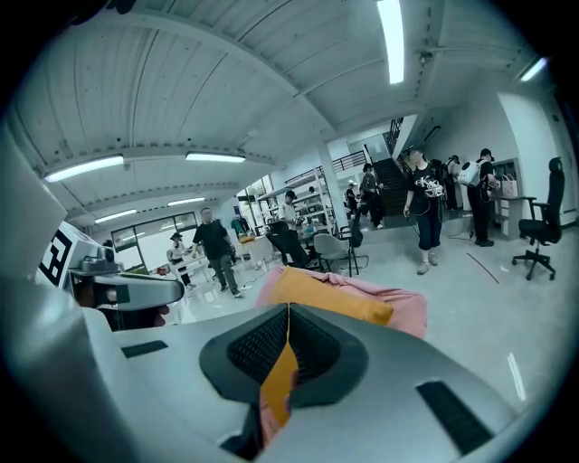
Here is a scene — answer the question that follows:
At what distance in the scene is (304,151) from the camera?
123.58 inches

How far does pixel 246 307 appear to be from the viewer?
6.319 ft

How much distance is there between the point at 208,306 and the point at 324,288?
2694mm

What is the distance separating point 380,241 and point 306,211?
6.222 feet

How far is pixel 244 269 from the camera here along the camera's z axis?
148.36 inches

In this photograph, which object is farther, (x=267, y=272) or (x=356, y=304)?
(x=267, y=272)

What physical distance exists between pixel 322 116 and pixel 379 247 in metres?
2.750

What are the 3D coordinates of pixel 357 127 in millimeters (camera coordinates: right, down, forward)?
(1451, -2343, 2304)

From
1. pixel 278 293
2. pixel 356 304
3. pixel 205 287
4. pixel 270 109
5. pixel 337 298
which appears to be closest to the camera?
pixel 356 304

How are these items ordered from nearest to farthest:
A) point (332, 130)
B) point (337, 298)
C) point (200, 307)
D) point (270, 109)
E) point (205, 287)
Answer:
point (337, 298) < point (270, 109) < point (200, 307) < point (332, 130) < point (205, 287)

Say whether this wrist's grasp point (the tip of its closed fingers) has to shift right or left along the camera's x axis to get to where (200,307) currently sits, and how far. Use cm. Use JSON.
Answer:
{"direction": "left", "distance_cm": 169.7}

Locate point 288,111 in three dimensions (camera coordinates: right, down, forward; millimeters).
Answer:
(-37, -2121, 1858)

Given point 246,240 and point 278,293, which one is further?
point 246,240

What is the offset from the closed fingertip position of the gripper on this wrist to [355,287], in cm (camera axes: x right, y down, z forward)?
(20.2, 10.2, 26.8)

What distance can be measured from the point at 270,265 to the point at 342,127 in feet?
12.391

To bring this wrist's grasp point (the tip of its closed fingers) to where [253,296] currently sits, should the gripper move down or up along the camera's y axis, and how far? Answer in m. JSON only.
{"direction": "down", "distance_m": 0.984}

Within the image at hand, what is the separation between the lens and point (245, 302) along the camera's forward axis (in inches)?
80.67

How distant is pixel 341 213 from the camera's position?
3075 millimetres

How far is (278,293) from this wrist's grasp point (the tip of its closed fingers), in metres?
0.353

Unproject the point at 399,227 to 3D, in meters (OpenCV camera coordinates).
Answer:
(2.436, -0.187, 2.576)

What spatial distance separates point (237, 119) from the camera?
1.739m

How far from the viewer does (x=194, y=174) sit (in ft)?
9.634

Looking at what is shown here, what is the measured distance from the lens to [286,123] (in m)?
2.189

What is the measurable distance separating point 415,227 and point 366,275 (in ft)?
6.079

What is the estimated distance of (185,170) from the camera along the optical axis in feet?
8.436

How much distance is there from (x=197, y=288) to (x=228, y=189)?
131.28 inches
